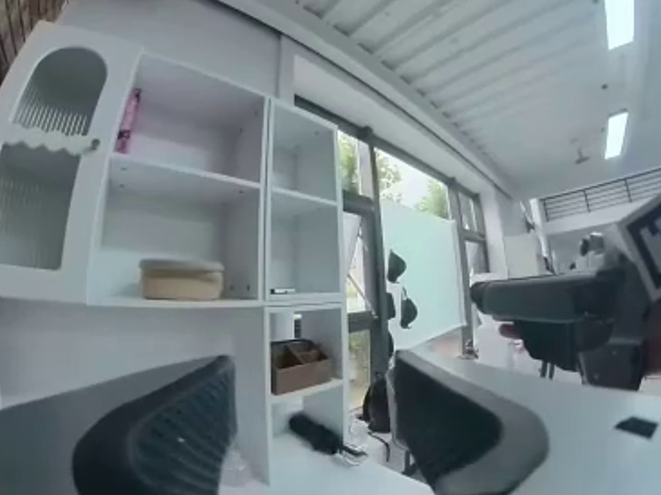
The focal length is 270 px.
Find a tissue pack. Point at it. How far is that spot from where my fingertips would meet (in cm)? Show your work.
Where the fingertips would meet: at (338, 356), depth ~ 11.0 cm
Tissue pack: at (185, 280), depth ~ 60.0 cm
Forward = object depth - fingertip depth = 60.0 - 11.0 = 49.0 cm
Right of the fingertips ~ -32.5 cm
Down from the fingertips ~ 6.3 cm
Straight-line distance = sqrt(forward**2 + right**2 + down**2) = sqrt(49.0**2 + (-32.5)**2 + 6.3**2) = 59.1 cm
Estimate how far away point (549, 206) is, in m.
4.272
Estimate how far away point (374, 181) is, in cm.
207.1
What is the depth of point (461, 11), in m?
1.334
